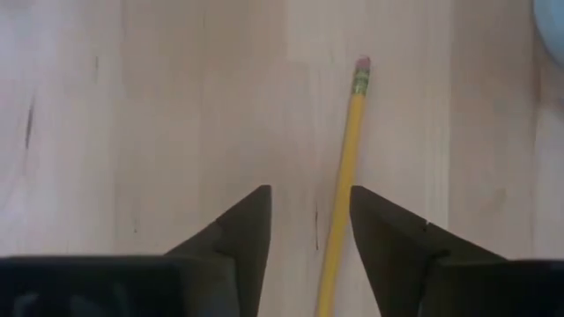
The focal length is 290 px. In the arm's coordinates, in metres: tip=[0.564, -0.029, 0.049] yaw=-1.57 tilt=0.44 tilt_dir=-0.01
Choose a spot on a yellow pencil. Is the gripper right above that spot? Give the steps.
Yellow pencil: at (342, 185)
Where the gripper would land: (300, 196)
Error right in the picture ≈ 0.022 m
Error up in the picture ≈ 0.007 m
Picture right, in the arm's axes = (cos(yaw), sin(yaw)) = (cos(-1.57), sin(-1.57)) = (0.001, -1.000)
Picture up, in the arm's axes = (-sin(yaw), cos(yaw)) = (1.000, 0.001)
Move = error right × picture right + error up × picture up = 0.022 × (0.001, -1.000) + 0.007 × (1.000, 0.001) = (0.007, -0.022) m
New position = tip + move = (0.564, -0.029) + (0.007, -0.022) = (0.571, -0.051) m
Length of the move = √(0.007² + (-0.022)²) = 0.023 m
Lined up (within 0.02 m)? 0.023 ≥ 0.02, so no
